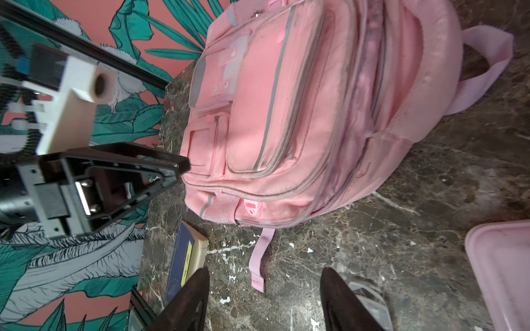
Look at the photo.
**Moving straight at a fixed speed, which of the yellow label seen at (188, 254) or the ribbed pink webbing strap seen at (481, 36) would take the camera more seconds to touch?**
the yellow label

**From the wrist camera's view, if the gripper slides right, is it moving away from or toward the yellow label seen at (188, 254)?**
away from

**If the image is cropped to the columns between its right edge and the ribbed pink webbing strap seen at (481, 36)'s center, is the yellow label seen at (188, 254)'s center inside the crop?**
no

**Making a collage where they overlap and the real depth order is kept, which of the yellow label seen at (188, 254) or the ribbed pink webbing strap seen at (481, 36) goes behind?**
the yellow label

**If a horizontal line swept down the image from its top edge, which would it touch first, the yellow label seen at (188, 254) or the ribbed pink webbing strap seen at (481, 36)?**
the ribbed pink webbing strap

